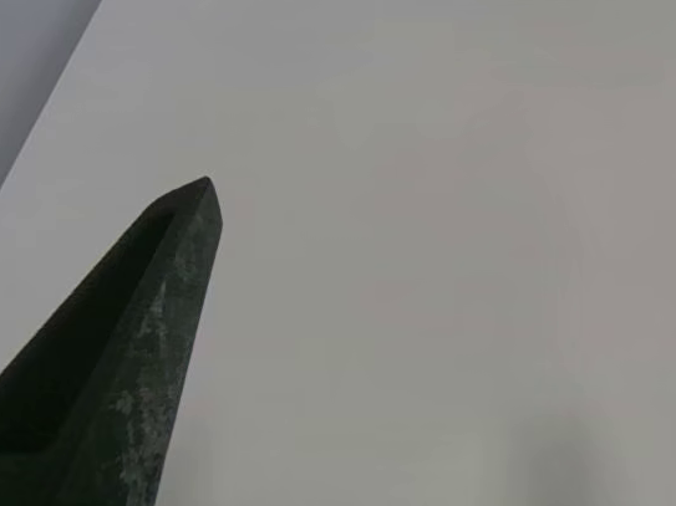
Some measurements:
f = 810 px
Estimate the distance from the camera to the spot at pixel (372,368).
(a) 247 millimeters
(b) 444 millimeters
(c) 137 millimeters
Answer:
a
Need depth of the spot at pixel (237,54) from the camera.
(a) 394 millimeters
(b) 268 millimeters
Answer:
a
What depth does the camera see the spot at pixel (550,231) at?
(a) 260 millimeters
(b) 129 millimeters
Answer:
a
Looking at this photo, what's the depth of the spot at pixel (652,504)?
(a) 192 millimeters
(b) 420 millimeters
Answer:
a
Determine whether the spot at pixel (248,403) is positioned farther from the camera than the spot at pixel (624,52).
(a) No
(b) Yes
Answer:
a
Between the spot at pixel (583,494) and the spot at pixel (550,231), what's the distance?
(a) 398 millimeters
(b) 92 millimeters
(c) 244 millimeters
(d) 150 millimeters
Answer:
b
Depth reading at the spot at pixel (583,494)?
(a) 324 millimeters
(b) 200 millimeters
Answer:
b
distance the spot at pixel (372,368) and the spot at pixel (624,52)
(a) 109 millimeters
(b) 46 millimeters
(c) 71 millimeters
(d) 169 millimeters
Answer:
d
